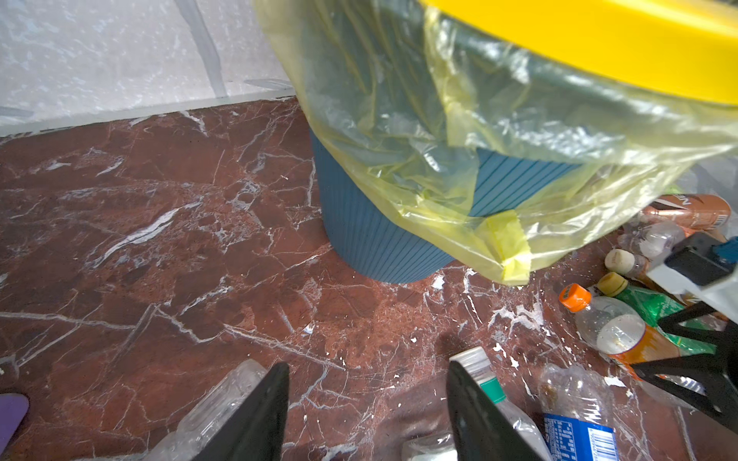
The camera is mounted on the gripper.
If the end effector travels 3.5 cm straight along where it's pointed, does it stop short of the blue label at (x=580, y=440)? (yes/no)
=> yes
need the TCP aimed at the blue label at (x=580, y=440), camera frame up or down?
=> down
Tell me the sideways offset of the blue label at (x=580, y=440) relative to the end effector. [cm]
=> 20.2 right
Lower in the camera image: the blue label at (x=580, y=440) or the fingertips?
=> the blue label at (x=580, y=440)
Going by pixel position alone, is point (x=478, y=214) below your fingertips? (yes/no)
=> no
